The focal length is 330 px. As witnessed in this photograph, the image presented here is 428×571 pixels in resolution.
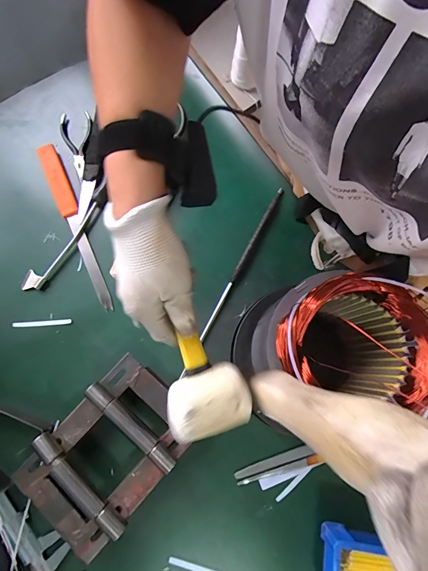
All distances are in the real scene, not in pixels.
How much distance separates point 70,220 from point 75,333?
17.0 cm

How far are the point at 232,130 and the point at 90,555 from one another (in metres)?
0.590

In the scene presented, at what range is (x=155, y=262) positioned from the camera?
0.248 m

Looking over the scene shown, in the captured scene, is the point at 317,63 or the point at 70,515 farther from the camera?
the point at 70,515

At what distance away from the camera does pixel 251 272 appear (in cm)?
47.7

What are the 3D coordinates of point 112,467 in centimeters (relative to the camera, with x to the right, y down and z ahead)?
(-12.8, 23.0, 41.8)

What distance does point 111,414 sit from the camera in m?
0.390

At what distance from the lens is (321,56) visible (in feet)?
0.525

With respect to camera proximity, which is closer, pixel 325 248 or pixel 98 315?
pixel 325 248

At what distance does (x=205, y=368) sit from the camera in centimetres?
28.9

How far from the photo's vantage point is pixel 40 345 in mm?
446

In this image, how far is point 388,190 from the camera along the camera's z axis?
0.192 meters

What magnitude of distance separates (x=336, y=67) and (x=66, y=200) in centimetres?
44.5

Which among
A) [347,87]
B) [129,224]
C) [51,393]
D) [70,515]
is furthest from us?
[51,393]

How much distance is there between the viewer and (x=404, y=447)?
103 mm

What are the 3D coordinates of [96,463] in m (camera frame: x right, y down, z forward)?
(-0.147, 0.222, 0.413)

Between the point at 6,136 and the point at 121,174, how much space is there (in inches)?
16.61

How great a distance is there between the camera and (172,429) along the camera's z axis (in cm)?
27.1

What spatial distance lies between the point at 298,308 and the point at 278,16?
8.21 inches

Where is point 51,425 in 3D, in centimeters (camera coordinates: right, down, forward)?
(-21.0, 18.2, 42.8)

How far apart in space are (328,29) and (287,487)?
46.3cm

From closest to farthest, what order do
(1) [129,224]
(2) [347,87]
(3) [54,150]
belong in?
(2) [347,87] → (1) [129,224] → (3) [54,150]

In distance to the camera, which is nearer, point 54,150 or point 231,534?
point 231,534
